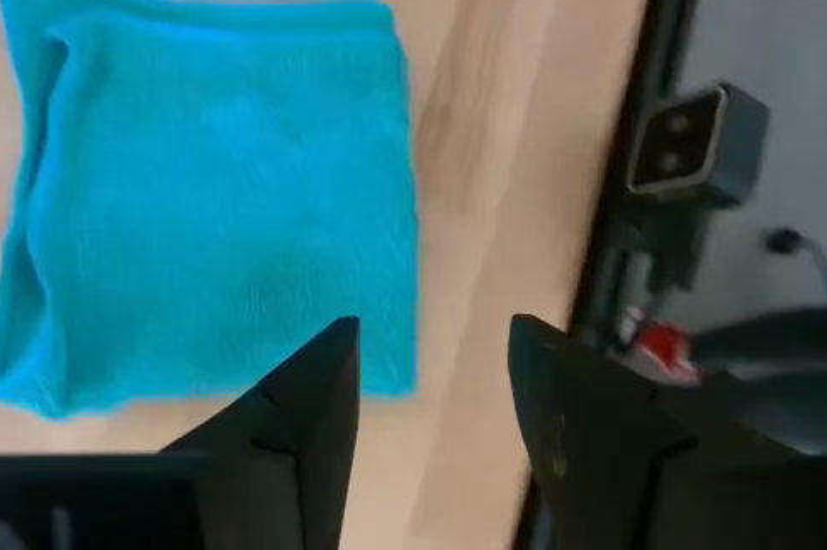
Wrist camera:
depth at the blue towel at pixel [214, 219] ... 20.8 centimeters.
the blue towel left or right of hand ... Left.
